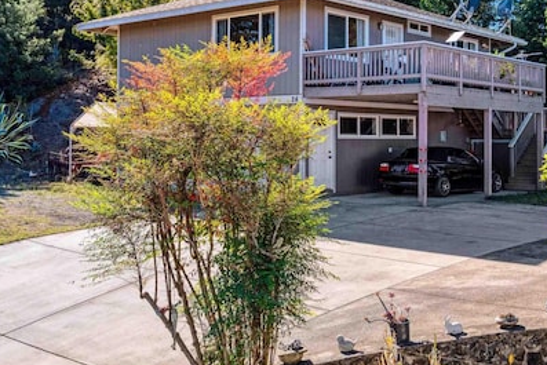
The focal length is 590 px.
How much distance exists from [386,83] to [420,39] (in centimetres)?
541

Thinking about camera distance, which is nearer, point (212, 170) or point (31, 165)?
point (212, 170)

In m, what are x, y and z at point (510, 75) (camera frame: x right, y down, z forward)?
(6.79, -3.07, 16.29)

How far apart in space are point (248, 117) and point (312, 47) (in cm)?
1203

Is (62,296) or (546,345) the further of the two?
(62,296)

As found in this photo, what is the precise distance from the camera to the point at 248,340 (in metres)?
3.81

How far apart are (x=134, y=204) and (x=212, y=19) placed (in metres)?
14.1

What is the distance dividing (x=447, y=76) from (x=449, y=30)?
689 centimetres

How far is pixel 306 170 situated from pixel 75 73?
16950mm

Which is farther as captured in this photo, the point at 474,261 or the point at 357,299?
the point at 474,261

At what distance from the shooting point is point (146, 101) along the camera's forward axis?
3.86 meters

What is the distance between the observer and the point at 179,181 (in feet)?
11.9

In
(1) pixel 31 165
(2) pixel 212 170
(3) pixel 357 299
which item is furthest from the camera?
(1) pixel 31 165

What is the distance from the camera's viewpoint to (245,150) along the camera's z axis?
357 centimetres

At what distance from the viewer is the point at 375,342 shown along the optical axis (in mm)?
5190

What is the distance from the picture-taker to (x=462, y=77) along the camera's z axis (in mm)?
14248

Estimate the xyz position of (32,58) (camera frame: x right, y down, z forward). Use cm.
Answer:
(-985, -514, 2544)

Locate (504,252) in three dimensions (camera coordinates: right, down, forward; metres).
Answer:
(3.52, 1.08, 8.81)

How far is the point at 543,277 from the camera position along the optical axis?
283 inches

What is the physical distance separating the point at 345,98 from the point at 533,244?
7.04 metres

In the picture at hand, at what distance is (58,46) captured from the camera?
30.8 m

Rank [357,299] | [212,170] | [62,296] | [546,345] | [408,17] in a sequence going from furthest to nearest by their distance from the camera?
[408,17] > [62,296] > [357,299] > [546,345] > [212,170]

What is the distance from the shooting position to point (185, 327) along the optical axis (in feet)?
20.6
